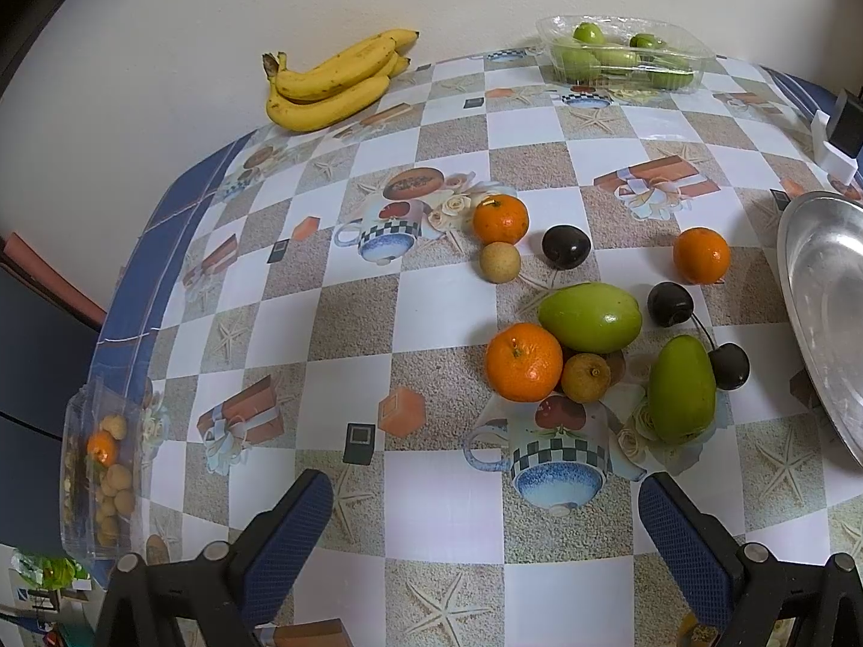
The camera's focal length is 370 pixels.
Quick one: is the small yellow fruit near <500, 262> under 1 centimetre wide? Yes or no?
no

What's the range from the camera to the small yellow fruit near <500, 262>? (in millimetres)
212 millimetres

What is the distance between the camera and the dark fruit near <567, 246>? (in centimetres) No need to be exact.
21 centimetres

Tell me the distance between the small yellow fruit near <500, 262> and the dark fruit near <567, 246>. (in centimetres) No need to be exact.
4 centimetres

